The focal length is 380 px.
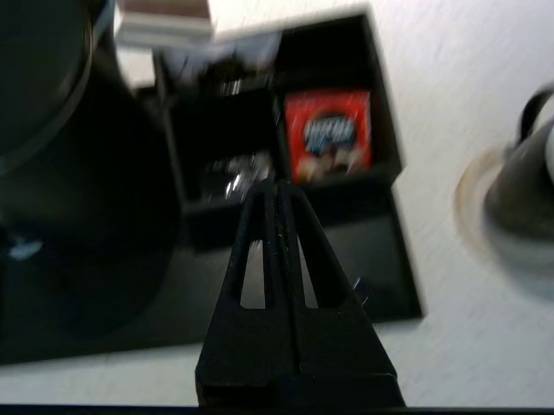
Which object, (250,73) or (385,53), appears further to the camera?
(385,53)

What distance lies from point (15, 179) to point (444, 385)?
0.313m

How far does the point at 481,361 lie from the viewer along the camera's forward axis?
29.6 centimetres

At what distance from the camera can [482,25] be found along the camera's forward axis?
39.3 cm

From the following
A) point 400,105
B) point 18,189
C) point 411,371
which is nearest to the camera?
point 18,189

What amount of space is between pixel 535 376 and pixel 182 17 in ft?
1.451

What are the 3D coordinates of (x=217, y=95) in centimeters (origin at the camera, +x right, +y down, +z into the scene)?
(-4.5, -8.3, 27.8)

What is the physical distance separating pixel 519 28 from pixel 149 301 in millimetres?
437

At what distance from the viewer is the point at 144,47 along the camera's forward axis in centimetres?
38.0

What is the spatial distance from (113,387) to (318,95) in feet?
0.921

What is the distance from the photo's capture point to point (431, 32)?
0.390 metres

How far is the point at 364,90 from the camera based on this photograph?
0.300 meters

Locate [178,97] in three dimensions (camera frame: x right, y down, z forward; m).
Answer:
(-0.074, -0.082, 0.274)

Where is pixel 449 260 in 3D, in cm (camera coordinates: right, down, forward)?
(14.1, 4.4, 32.0)

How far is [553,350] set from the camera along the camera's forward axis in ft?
0.987

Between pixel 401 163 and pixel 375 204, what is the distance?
0.059 m

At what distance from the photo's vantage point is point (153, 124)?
0.269m

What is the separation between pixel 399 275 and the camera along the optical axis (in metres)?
0.312

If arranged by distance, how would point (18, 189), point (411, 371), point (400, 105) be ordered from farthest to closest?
point (400, 105), point (411, 371), point (18, 189)

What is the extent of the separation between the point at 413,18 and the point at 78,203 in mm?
366

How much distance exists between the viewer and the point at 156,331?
29.5 cm

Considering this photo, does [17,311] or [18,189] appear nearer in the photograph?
[18,189]
